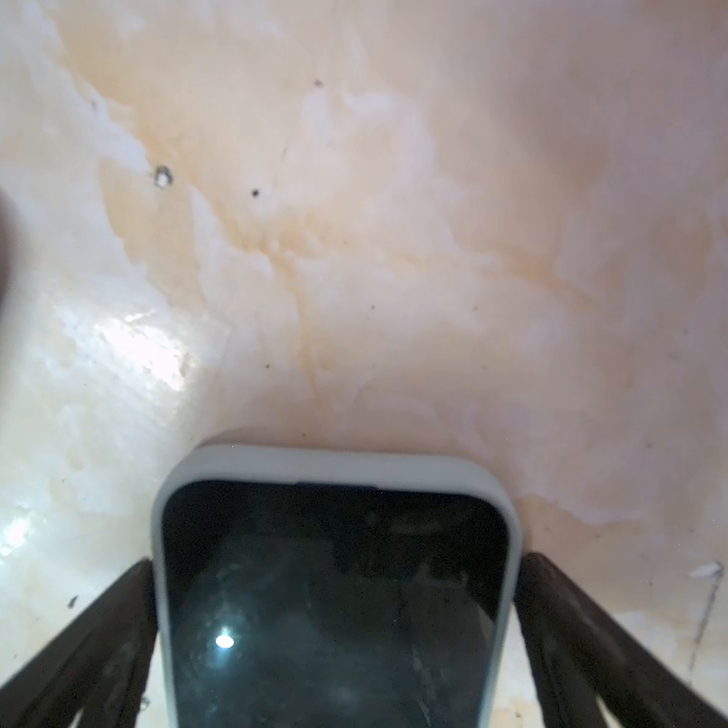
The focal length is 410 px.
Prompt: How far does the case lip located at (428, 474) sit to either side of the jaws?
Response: Right: 17 mm.

